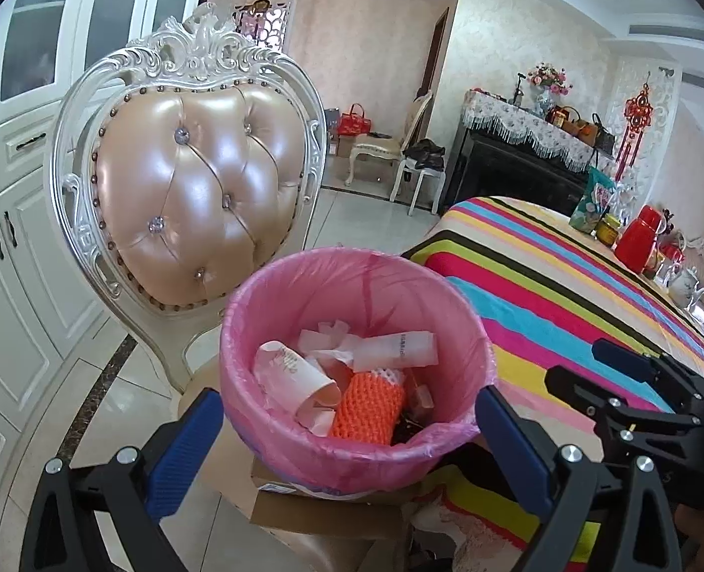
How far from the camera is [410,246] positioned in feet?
7.12

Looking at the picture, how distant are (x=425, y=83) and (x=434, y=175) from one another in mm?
1801

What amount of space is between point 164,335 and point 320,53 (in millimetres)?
4186

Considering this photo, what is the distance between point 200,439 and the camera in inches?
3.45

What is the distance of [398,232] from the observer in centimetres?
230.1

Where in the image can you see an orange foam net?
(368, 410)

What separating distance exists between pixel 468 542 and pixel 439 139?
112.95 inches

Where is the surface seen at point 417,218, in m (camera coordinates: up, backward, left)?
(0.590, -2.580, -0.563)

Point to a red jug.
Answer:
(639,239)

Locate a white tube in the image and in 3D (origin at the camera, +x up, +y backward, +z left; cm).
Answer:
(395,351), at (-7.2, -33.2, -4.8)

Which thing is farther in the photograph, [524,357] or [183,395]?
[183,395]

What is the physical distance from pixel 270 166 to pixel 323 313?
0.29m

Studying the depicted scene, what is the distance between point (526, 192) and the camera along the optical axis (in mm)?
2291

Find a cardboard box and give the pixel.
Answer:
[330, 510]

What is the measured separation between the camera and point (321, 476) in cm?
18.7

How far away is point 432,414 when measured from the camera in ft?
1.08

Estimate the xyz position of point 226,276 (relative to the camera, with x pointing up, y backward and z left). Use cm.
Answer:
(2.0, -53.0, 23.0)

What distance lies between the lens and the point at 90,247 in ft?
0.93

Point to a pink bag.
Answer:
(296, 440)

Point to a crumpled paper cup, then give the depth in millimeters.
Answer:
[291,375], 280 millimeters

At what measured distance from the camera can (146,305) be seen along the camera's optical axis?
396 millimetres

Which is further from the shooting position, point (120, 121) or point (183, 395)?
point (183, 395)

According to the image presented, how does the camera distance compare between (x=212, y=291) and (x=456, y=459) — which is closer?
(x=456, y=459)
